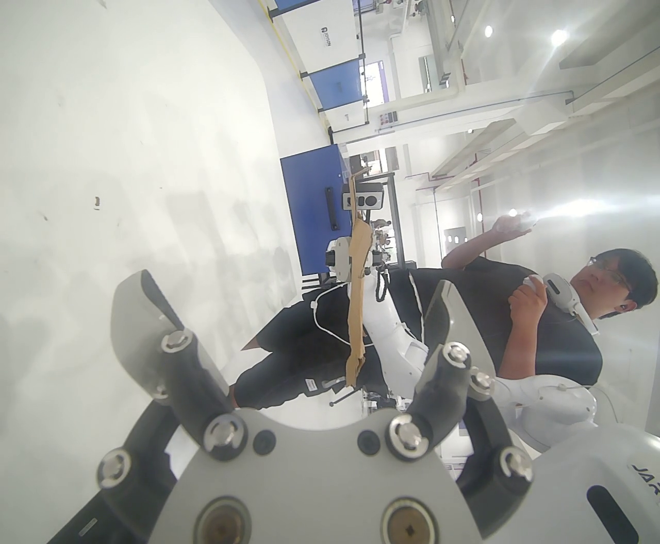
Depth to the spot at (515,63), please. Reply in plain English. The estimated depth of the spot at (515,63) from the camera is 414 centimetres.
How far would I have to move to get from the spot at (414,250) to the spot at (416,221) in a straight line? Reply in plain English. The distance separating the spot at (414,250) and the spot at (416,221) is roughly 86 centimetres.
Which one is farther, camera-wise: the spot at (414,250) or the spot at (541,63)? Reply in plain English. Of the spot at (414,250) and the spot at (541,63), the one farther from the camera is the spot at (414,250).
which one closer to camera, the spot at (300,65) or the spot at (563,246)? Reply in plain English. Of the spot at (300,65) and the spot at (563,246), the lower depth value goes to the spot at (300,65).
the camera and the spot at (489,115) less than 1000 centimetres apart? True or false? true
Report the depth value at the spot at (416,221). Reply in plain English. Looking through the camera, the spot at (416,221) is about 733 centimetres away.
